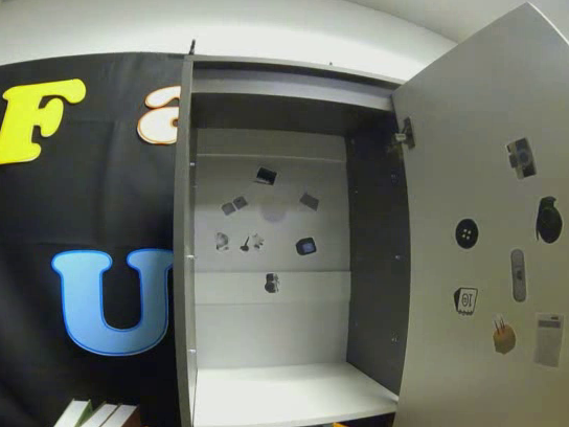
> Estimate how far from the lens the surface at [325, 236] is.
31.3 inches.
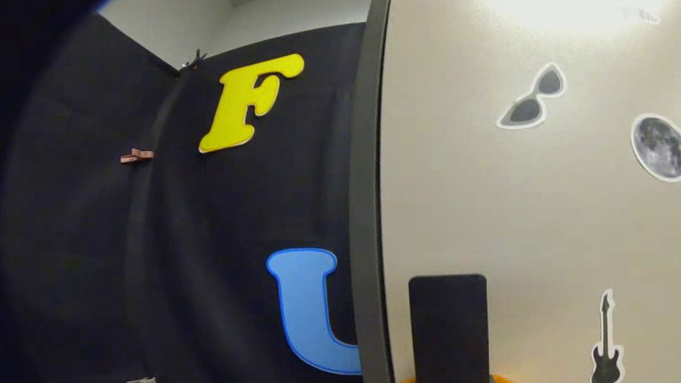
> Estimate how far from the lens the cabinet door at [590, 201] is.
4.3 inches.
